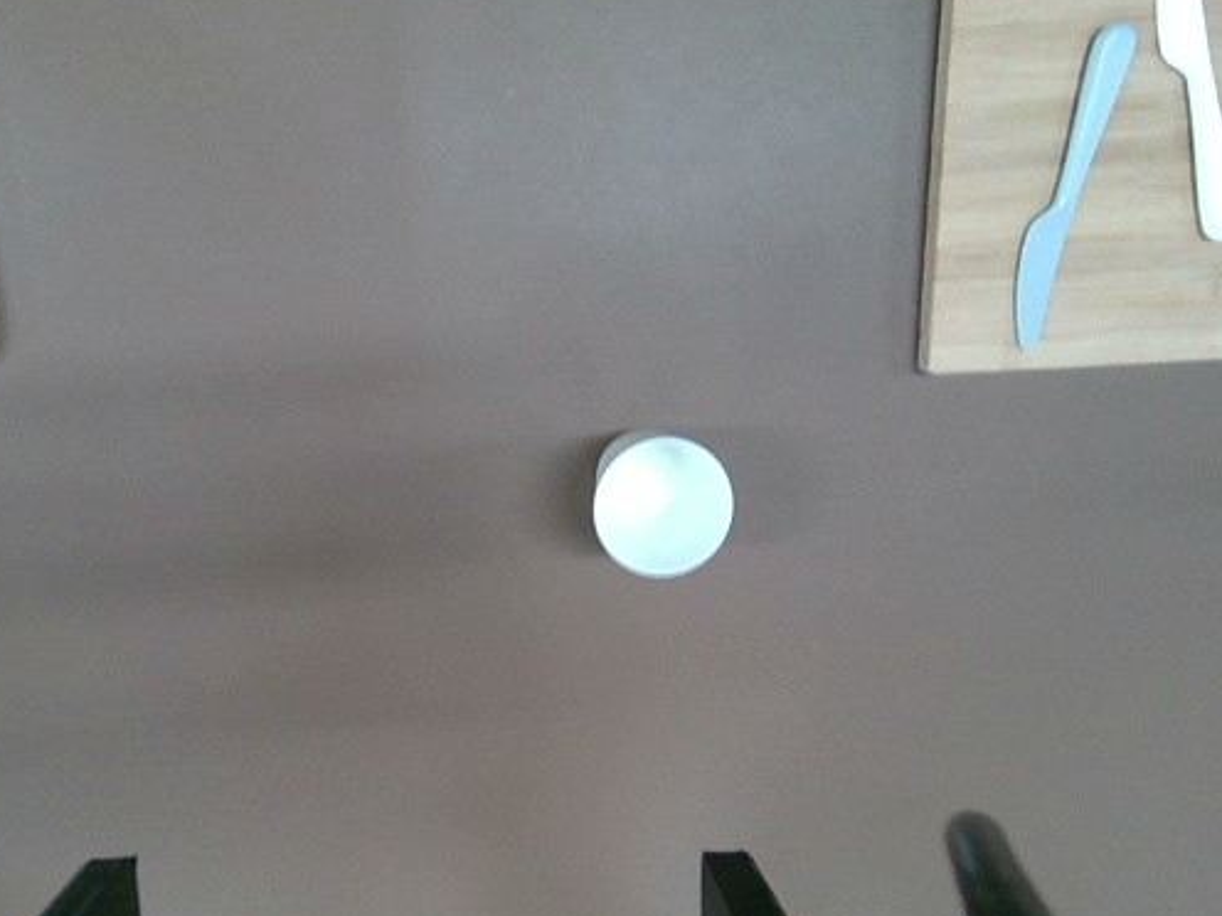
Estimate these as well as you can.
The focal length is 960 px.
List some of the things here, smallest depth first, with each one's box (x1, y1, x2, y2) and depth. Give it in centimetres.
light blue knife: [1015, 22, 1138, 350]; 51.7 cm
white round object: [594, 431, 734, 579]; 54.7 cm

